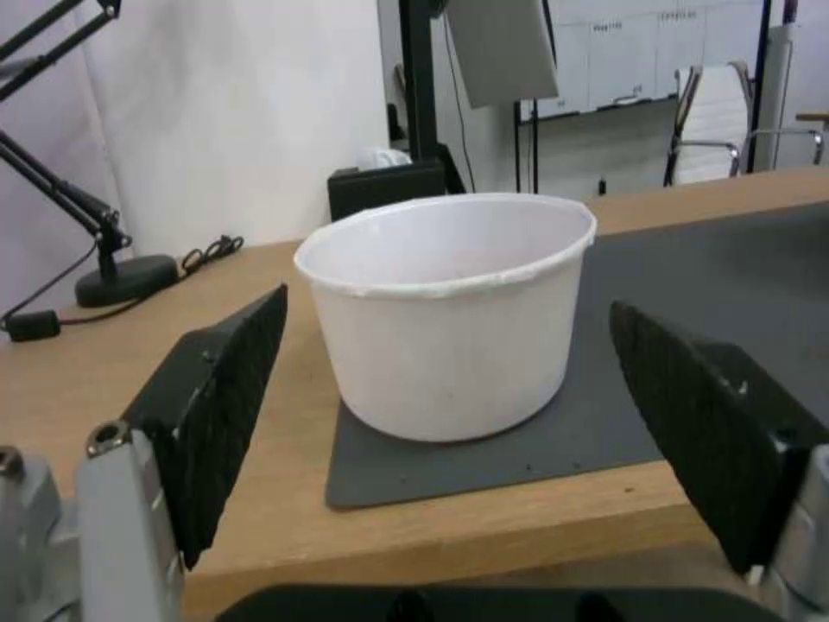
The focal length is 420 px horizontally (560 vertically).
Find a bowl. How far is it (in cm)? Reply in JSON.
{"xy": [450, 312], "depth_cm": 23.3}
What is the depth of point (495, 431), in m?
0.274
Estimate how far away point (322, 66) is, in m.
0.776
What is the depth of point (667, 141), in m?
3.123
